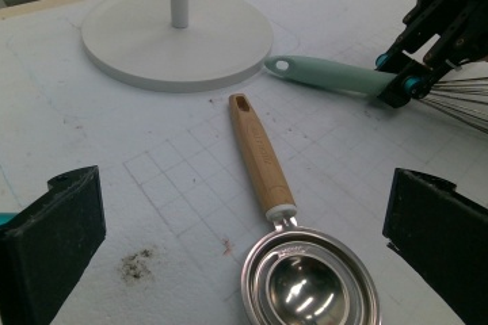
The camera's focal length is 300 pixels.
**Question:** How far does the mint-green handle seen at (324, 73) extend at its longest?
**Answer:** Around 11.5 centimeters.

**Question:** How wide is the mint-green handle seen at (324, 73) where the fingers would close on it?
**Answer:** Around 2.3 centimeters.

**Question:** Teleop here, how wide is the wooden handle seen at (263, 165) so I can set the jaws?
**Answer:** Around 2.1 centimeters.

